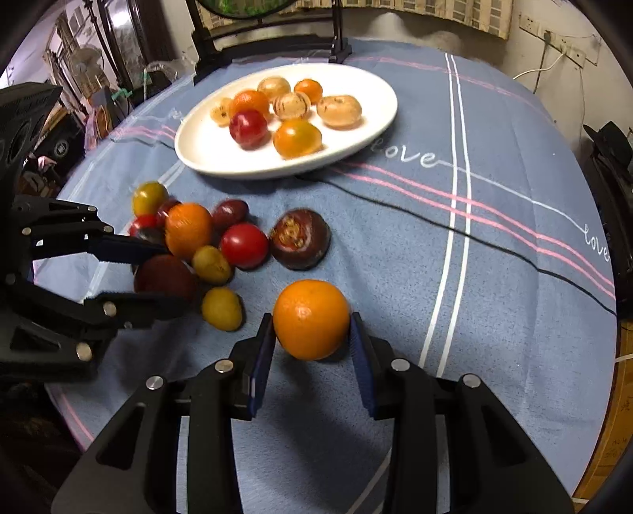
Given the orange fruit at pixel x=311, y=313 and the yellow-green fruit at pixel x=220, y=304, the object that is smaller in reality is the yellow-green fruit.
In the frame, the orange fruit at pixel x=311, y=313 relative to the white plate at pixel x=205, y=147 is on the right.
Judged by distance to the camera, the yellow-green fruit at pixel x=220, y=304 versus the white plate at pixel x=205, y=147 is closer.
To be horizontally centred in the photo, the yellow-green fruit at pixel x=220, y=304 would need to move right.
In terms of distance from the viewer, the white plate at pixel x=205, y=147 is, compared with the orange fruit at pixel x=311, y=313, farther.
